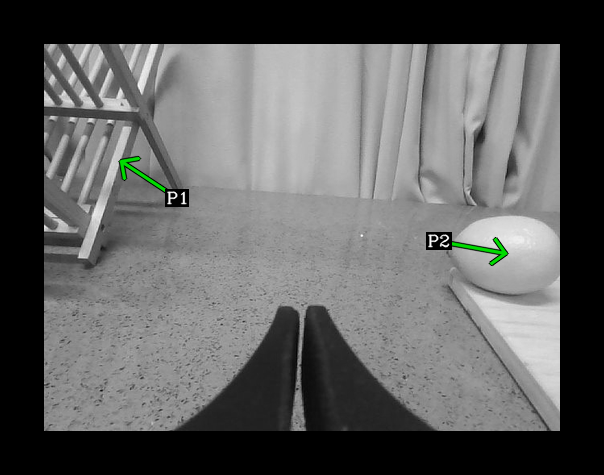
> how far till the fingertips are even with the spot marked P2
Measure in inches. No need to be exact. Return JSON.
{"answer_in": 8}
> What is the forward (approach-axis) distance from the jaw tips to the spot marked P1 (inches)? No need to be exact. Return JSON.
{"answer_in": 13}
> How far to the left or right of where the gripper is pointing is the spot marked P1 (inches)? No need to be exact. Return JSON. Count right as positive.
{"right_in": -7}
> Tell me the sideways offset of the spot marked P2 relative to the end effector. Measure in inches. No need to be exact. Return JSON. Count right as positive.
{"right_in": 7}
